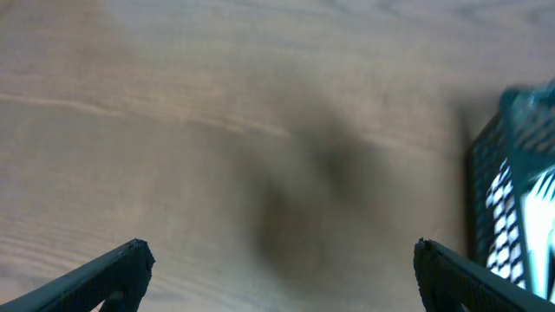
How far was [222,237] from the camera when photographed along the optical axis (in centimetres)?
27.9

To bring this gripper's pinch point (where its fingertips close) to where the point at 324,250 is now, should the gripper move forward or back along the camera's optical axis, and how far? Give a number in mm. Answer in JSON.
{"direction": "forward", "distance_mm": 174}

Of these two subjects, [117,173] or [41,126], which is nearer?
[117,173]

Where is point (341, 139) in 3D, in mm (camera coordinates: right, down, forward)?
(70, -19, 322)

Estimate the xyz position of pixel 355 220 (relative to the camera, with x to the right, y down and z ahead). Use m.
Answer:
(0.076, 0.064, 0.281)

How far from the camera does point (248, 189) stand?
30.1cm

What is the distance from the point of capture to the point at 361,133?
0.324 meters

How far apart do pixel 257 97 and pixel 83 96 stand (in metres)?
0.232

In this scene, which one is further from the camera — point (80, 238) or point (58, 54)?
point (58, 54)

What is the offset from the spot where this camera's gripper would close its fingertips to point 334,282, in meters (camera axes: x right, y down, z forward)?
(0.051, 0.081, 0.162)

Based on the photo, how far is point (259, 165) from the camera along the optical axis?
312 mm

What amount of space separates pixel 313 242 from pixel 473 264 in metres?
0.210

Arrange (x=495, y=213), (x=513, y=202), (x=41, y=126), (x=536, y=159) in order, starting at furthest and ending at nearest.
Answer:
1. (x=41, y=126)
2. (x=536, y=159)
3. (x=495, y=213)
4. (x=513, y=202)

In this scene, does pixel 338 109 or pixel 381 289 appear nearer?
pixel 381 289

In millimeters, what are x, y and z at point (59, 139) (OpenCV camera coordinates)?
(-269, -20, 340)

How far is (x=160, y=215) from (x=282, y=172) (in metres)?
0.135

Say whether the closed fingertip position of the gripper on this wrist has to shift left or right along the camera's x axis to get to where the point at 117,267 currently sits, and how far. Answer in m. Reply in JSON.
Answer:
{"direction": "left", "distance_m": 0.045}

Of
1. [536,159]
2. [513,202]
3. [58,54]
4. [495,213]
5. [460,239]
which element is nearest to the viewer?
[513,202]

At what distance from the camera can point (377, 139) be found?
0.320 m

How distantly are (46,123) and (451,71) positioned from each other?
520mm

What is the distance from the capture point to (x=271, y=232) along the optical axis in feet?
0.917

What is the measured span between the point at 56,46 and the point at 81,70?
2.98 inches

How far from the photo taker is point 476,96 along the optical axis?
339 millimetres

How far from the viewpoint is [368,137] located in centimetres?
32.2

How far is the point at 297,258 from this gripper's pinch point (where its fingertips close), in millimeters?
184

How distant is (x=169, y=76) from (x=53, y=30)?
228 millimetres

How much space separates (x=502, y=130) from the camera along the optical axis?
0.786 ft
